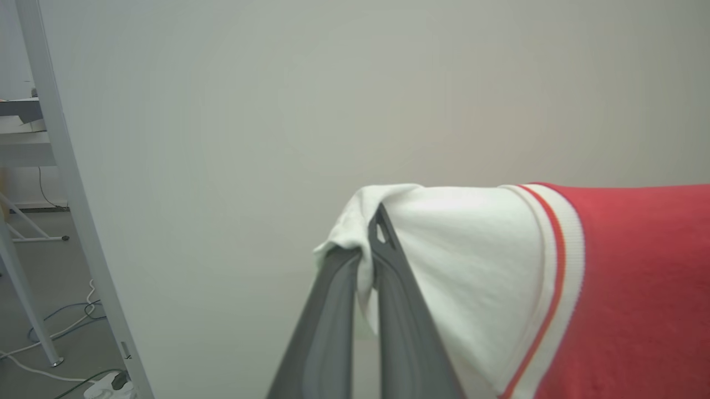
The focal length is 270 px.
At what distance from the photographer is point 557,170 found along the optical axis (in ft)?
1.097

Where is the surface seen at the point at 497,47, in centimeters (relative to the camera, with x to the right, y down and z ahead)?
(15.6, -15.5, 29.1)

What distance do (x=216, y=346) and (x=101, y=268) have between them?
186mm

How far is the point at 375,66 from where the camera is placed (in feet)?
0.952

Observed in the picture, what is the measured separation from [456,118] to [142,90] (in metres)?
0.347

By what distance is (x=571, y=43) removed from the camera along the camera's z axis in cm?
29.3

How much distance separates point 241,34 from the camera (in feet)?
0.890

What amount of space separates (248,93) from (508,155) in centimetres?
30.9

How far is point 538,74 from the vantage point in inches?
11.86

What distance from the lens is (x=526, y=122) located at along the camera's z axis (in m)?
0.315

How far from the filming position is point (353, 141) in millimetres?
312

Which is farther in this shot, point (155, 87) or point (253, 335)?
point (253, 335)

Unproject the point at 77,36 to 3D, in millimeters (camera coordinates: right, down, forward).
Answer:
(-281, -156, 258)

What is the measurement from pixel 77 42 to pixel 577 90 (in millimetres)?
547

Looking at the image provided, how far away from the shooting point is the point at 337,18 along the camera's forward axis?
0.273 m

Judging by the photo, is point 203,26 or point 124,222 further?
point 124,222

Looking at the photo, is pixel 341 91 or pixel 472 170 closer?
pixel 341 91

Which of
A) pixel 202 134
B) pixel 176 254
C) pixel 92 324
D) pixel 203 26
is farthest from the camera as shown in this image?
pixel 92 324

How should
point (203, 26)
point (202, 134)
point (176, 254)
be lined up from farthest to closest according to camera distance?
point (176, 254) > point (202, 134) > point (203, 26)

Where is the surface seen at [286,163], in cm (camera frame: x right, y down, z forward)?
(-7.9, -3.1, 31.6)

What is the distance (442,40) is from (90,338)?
4.693ft

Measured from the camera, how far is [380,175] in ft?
1.066

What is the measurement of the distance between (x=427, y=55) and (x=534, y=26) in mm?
122
